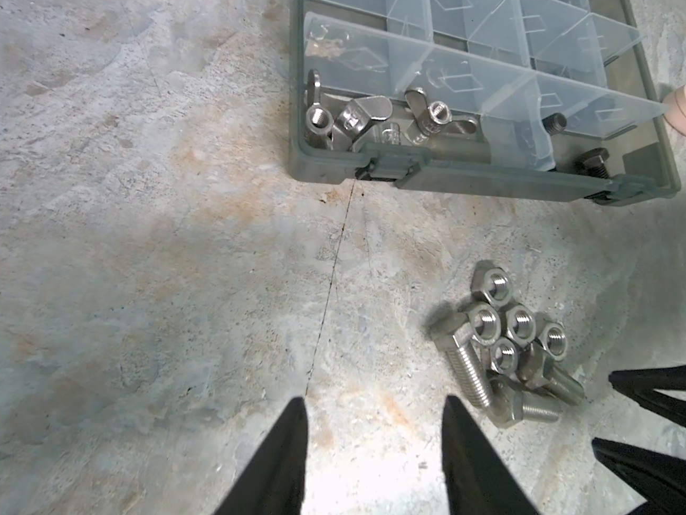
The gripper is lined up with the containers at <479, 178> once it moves seven centimetres to the right and one centimetre up.
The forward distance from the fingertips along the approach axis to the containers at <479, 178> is fourteen centimetres.
